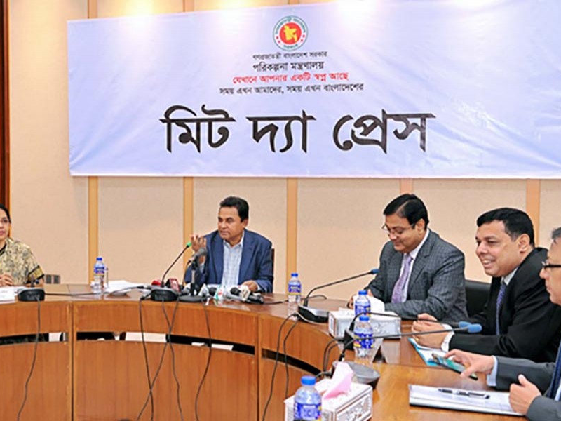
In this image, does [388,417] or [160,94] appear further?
[160,94]

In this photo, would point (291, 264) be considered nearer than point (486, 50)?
No

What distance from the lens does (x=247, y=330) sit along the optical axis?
9.48ft

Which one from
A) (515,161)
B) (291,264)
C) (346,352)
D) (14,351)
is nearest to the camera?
(346,352)

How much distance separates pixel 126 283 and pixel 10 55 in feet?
9.03

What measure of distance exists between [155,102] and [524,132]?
264cm

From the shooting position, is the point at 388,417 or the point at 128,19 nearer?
the point at 388,417

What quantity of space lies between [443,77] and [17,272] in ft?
9.62

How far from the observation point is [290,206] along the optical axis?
4.52 metres

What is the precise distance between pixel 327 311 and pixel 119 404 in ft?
4.04

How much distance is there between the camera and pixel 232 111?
4481mm

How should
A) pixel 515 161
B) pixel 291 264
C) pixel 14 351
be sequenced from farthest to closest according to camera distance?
pixel 291 264, pixel 515 161, pixel 14 351

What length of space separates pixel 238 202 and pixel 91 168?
1876 mm

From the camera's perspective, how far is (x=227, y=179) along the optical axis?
4.65 meters

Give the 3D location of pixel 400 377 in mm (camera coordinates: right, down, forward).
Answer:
(374, 521, 1909)

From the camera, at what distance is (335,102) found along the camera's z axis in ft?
13.8

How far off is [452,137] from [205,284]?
184cm

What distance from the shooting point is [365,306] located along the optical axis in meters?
2.32

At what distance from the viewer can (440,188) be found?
13.7ft

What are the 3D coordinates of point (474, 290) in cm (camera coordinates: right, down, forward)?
(99, 41, 314)

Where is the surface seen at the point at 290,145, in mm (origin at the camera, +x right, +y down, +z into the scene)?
(72, -461, 4345)

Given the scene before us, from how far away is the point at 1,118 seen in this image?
17.7 feet

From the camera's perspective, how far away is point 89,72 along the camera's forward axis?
4823mm
